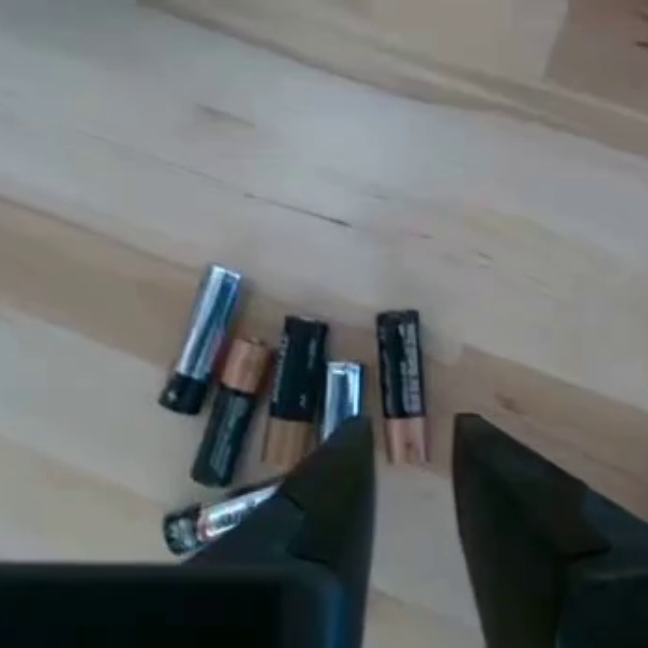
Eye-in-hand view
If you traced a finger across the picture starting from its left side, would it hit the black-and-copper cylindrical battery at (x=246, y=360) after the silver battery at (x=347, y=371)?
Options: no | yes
no
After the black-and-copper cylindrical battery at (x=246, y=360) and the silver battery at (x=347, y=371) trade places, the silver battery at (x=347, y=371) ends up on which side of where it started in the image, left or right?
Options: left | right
left
